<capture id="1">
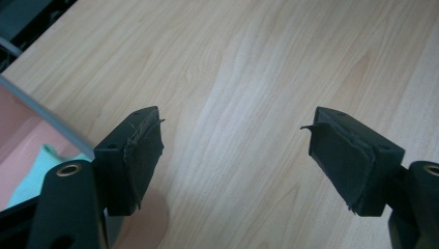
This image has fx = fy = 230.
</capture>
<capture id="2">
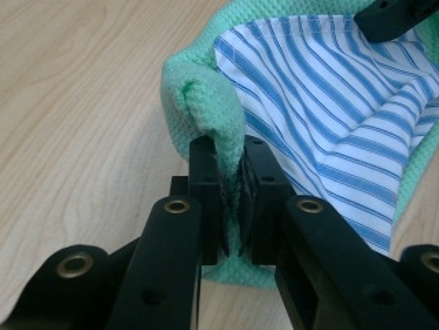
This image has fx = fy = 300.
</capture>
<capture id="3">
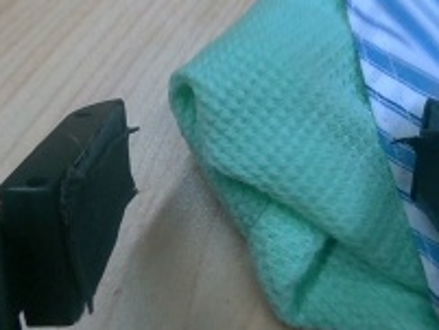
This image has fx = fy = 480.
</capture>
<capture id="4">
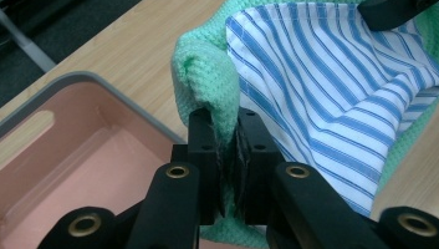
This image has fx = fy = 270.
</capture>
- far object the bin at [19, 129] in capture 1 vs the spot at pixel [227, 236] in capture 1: The bin at [19, 129] in capture 1.
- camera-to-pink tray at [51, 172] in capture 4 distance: 295 mm.
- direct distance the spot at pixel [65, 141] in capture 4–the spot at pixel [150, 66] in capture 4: 153 mm.
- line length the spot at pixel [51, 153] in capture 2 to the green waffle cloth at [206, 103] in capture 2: 116 mm.
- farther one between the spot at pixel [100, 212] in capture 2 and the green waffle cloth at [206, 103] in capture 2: The spot at pixel [100, 212] in capture 2.
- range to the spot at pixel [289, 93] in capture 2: 129 mm.
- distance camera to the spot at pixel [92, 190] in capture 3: 79 mm.
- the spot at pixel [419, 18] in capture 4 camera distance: 163 mm.
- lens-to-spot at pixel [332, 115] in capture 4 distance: 134 mm.
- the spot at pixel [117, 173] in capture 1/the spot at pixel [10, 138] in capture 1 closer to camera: The spot at pixel [117, 173] in capture 1.
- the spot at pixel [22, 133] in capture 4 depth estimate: 263 mm.
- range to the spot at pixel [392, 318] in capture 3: 88 mm.
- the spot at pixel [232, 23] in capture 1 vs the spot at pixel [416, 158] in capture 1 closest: The spot at pixel [416, 158] in capture 1.
